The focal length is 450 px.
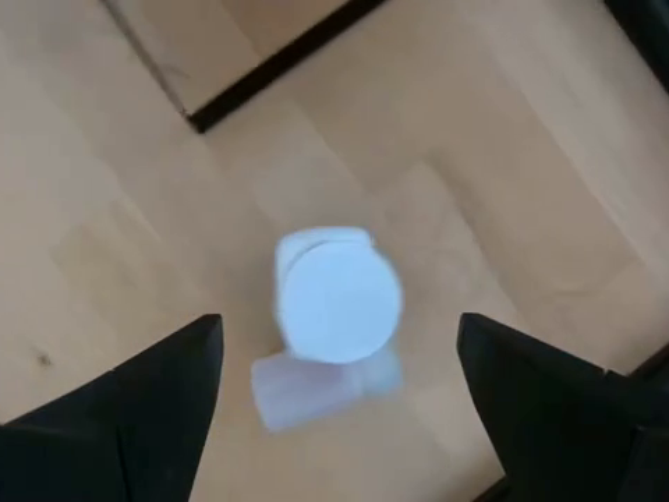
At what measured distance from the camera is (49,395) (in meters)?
0.205

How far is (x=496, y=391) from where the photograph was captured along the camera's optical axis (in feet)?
0.300

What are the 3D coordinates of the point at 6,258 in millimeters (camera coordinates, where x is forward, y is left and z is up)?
(202, 157, -4)

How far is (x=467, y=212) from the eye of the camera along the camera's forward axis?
0.235 metres

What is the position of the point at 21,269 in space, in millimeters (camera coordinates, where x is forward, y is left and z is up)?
(203, 150, -9)

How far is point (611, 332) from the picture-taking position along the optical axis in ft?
0.810

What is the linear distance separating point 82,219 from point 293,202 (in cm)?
10.2

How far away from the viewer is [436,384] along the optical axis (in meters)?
0.233

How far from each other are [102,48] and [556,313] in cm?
26.3

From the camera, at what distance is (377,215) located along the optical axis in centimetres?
22.8

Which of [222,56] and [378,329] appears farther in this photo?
[222,56]

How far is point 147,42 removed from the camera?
21.1cm

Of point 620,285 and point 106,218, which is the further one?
point 620,285

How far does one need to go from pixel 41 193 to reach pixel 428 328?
0.660 feet

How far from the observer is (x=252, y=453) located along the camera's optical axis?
220 millimetres

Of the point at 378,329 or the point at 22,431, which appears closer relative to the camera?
the point at 22,431

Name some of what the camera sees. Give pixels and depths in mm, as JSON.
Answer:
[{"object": "upright blue-white bottle", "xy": [335, 301], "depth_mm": 145}]

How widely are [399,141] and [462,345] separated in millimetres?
143
